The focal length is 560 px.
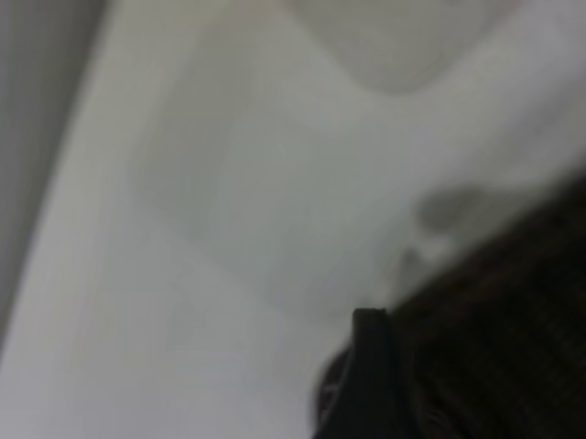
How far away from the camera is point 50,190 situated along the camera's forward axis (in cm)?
39.4

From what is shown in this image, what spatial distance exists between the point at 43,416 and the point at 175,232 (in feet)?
0.544

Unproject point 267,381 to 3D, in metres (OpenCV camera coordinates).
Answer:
(-0.019, 0.097, 0.348)

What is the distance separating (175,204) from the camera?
0.365 metres

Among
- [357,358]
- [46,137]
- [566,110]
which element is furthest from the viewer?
[46,137]

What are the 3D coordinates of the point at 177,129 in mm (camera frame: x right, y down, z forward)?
(-79, -63, 365)

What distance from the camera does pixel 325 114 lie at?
333 mm

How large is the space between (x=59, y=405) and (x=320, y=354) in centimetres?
19.4

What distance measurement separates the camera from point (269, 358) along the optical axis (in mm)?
348

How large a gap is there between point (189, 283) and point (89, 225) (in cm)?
8.4

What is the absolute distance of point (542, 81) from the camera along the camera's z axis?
0.937 ft

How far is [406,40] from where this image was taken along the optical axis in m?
0.314

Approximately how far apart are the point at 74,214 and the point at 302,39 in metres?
0.194

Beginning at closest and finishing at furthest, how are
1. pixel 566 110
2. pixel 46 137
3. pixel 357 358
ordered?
pixel 357 358 → pixel 566 110 → pixel 46 137

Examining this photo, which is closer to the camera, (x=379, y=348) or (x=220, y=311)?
(x=379, y=348)

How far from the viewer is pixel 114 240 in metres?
0.379

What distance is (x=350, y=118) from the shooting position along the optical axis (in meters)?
0.328

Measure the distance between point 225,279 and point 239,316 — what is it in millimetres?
25

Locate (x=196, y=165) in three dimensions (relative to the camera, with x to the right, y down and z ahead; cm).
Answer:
(-6.6, -3.9, 36.1)

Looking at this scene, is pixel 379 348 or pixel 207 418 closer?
pixel 379 348

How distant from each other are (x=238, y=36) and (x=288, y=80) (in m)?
0.045

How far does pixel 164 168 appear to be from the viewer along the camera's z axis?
0.368 m

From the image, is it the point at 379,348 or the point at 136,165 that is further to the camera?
the point at 136,165
